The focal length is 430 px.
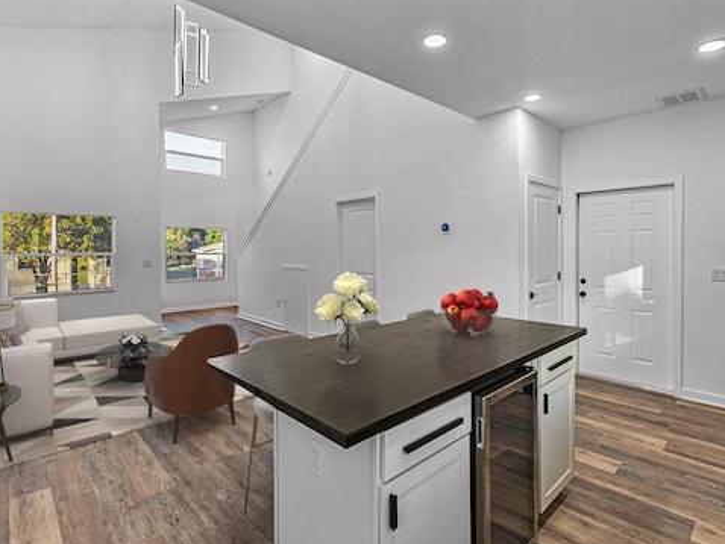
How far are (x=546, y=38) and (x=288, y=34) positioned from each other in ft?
5.10

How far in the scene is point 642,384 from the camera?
3980 millimetres

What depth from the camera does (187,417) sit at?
3.57 meters

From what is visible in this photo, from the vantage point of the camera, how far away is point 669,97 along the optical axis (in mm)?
3438

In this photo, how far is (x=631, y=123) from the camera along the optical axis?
3920 mm

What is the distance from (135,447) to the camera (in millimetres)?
3062

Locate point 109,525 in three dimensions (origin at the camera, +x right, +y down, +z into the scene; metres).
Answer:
(-1.26, 1.27, 2.22)

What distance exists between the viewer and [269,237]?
7555 millimetres

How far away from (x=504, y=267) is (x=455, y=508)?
275cm

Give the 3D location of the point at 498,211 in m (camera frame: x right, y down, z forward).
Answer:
(1.28, -0.57, 3.94)

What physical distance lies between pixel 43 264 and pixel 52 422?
13.1 ft

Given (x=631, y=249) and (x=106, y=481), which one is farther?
(x=631, y=249)

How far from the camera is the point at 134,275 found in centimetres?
685

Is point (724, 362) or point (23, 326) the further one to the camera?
point (23, 326)

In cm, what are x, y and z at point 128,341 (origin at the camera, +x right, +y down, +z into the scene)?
(-231, 69, 438)

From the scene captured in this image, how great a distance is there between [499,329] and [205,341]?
205 cm

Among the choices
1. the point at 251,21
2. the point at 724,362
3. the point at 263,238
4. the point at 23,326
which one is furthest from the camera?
the point at 263,238

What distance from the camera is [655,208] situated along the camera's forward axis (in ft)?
12.6

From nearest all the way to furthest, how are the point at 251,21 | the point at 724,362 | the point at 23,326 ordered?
the point at 251,21, the point at 724,362, the point at 23,326

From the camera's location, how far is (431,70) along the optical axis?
120 inches

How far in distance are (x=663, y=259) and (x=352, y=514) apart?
12.7 feet

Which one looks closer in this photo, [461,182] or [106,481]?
[106,481]

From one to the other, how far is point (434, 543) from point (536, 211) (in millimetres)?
3270
